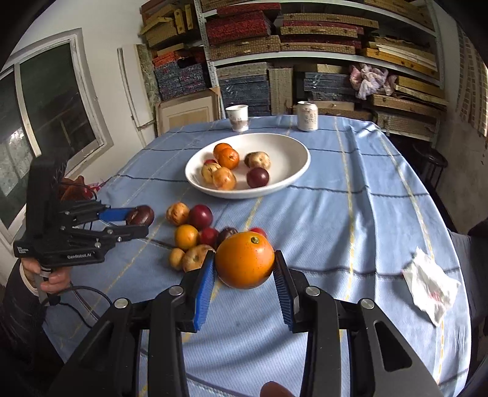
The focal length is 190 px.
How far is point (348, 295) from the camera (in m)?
0.171
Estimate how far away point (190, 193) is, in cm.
36.4
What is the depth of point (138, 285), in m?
0.218
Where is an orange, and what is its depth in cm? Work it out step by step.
Location: (244, 256)
Edges: (215, 260), (274, 260)
Span in the image = 274 - 215 = 59 px
Actual span ≈ 3.5 cm
Distance = focal length * actual span / span in the image = 190 * 3.5 / 59 = 11.3 cm
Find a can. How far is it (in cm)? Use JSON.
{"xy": [307, 112], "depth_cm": 47.7}
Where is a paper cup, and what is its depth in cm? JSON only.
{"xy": [238, 112], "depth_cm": 54.4}
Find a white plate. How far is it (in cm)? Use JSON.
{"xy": [288, 154], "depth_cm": 39.7}
